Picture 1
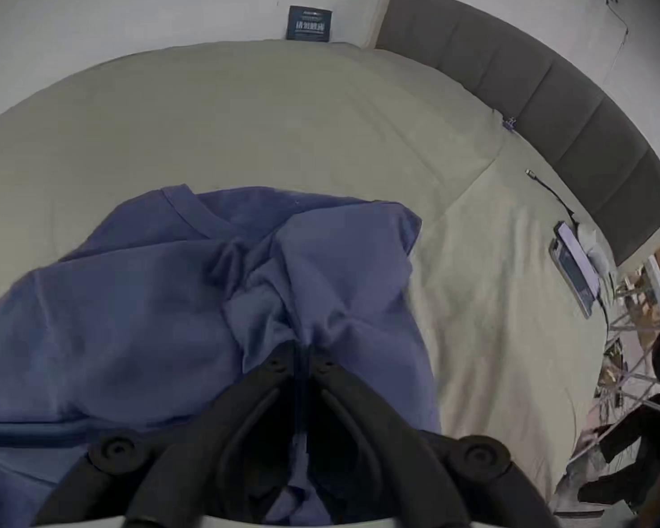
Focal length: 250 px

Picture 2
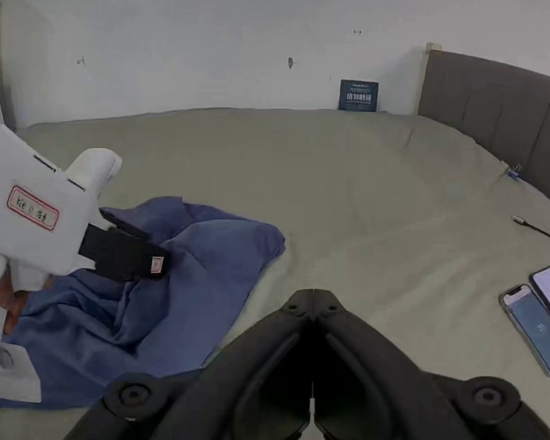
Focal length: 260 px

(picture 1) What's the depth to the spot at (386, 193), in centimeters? 23.8 centimetres
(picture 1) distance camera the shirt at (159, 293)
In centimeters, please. 12.2 centimetres
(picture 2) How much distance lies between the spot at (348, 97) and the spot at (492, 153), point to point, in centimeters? 65.0 centimetres
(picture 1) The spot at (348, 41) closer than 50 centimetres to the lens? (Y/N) N
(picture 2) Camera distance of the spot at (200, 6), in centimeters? 73.2 centimetres
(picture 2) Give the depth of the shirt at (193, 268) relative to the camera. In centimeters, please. 28.6 centimetres
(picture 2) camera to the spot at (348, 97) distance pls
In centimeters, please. 97.8 centimetres
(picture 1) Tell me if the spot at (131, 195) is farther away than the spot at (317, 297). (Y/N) Y
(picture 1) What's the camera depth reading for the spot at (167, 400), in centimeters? 10.2 centimetres
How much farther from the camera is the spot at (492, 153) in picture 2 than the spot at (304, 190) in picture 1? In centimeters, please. 31.5 centimetres
